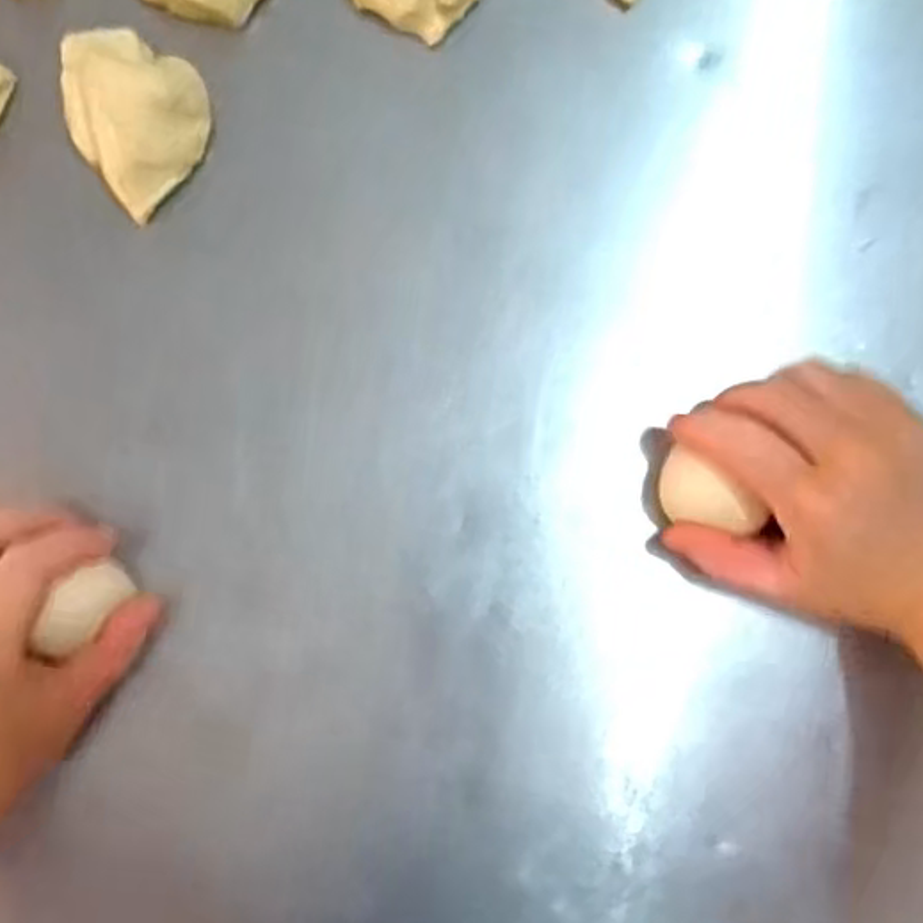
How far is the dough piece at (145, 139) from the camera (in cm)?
45.7
